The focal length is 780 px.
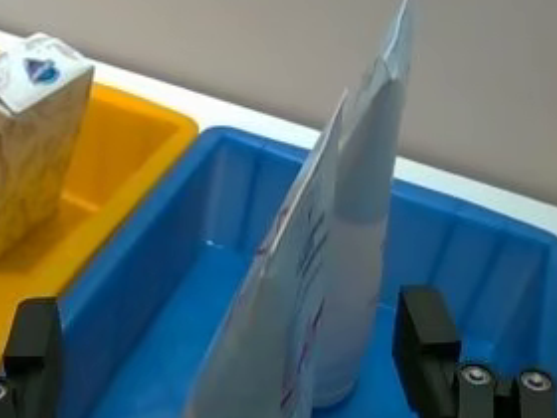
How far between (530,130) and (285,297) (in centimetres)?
39.3

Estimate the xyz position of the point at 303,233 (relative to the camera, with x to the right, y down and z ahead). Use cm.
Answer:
(0.5, 0.5, 17.3)

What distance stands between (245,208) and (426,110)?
18.5 centimetres

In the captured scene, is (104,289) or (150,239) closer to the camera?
(104,289)

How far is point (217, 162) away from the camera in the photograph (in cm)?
38.5

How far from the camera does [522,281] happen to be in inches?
14.57

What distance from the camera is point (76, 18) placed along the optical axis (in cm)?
56.8

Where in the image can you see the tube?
(341, 273)

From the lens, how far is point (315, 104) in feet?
1.805

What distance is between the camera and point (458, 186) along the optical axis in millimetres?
532

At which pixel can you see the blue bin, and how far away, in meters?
(498, 277), 0.374 meters

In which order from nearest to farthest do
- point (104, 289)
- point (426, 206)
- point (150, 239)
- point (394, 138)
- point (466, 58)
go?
point (394, 138) → point (104, 289) → point (150, 239) → point (426, 206) → point (466, 58)

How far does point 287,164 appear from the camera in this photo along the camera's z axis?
0.383 metres

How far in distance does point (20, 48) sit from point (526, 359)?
24.8 centimetres

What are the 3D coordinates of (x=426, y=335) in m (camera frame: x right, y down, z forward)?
(0.031, 0.027, 0.171)

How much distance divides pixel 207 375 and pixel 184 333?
189 millimetres

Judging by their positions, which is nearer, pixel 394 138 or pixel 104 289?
pixel 394 138

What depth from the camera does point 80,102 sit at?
355 mm

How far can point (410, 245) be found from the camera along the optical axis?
380 mm
